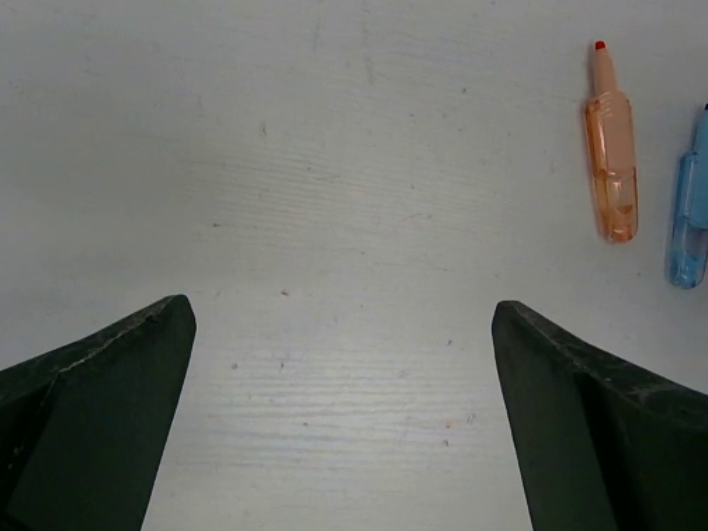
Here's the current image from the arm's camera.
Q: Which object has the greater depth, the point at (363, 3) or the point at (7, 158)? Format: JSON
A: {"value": "point at (363, 3)"}
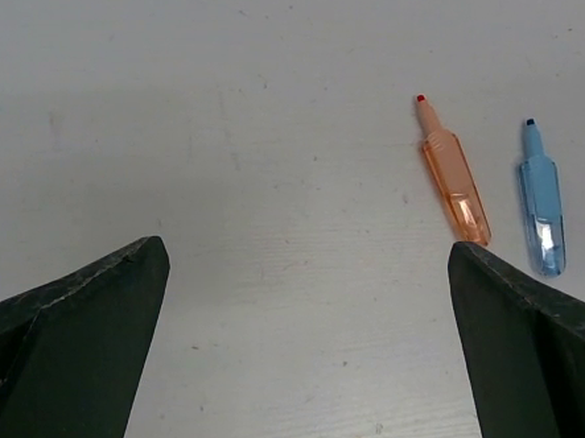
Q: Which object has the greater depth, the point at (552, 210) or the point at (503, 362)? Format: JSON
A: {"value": "point at (552, 210)"}
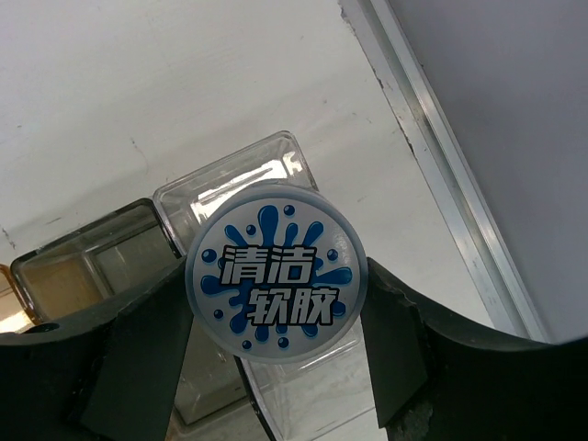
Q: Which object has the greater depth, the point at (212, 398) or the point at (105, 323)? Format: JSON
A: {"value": "point at (212, 398)"}
